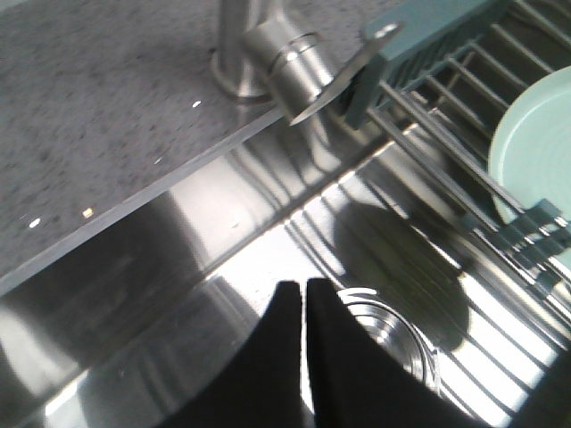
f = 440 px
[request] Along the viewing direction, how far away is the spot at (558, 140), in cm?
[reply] 38.1
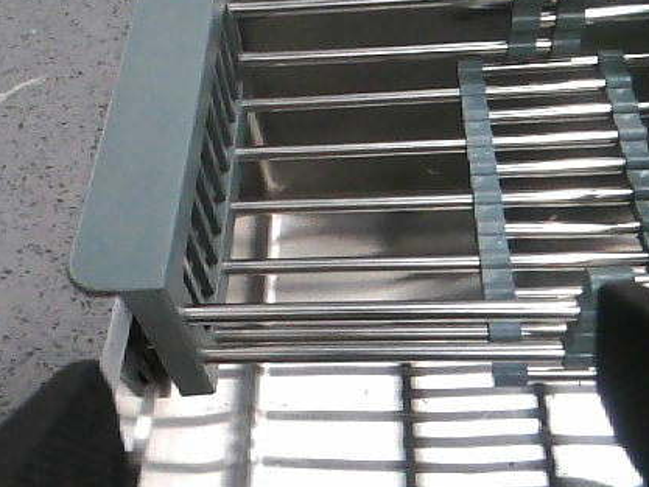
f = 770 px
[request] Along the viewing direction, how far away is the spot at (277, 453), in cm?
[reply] 36.3
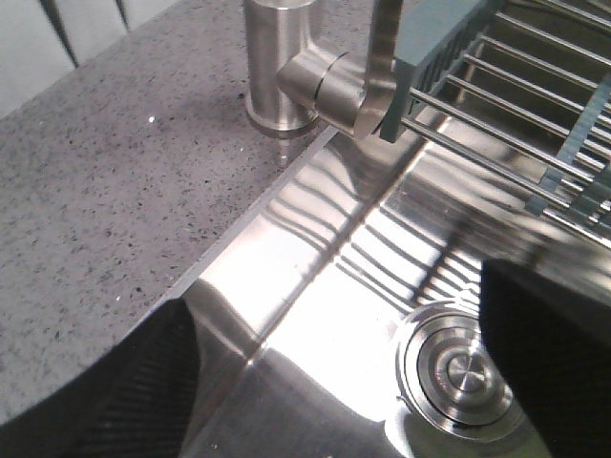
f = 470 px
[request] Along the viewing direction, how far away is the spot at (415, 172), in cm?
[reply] 51.9
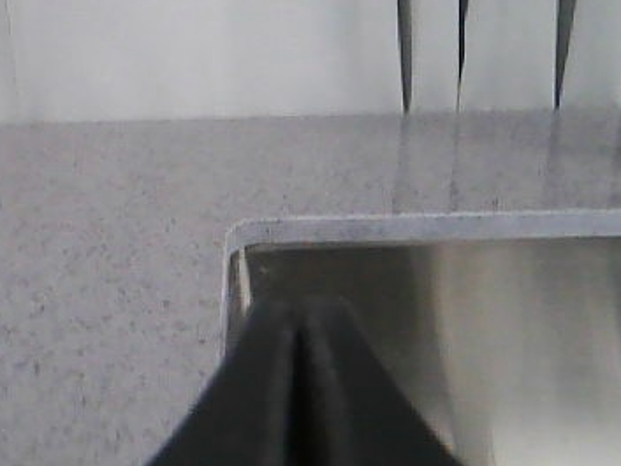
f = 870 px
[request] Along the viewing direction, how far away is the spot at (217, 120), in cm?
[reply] 58.9
